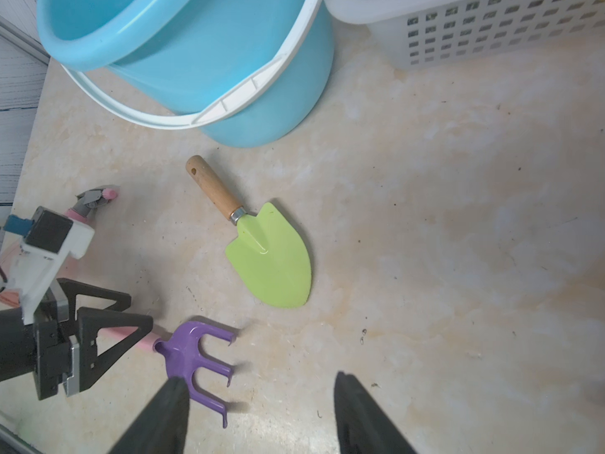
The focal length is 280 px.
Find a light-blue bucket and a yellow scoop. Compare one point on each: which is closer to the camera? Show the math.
Light-blue bucket: pixel (210, 31), depth ≈ 16.1 cm
Yellow scoop: pixel (268, 256), depth ≈ 27.0 cm
Depths: 16.1 < 27.0
Closer to the camera: light-blue bucket
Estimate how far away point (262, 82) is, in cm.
19.3
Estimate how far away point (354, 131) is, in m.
0.259
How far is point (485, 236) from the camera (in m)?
0.198
